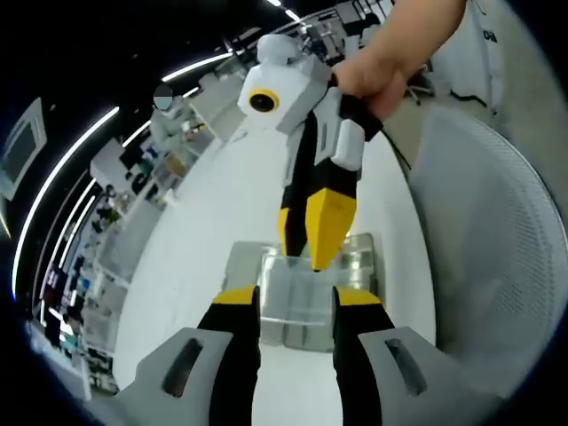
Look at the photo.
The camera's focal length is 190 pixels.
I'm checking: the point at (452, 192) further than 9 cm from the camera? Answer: Yep
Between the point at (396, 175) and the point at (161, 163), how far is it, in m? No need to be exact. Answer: 2.96 m
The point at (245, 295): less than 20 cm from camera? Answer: Yep
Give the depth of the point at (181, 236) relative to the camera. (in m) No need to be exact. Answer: 0.63 m
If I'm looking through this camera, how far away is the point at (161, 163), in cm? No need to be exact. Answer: 228 cm
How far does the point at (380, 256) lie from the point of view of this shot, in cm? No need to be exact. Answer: 26 cm
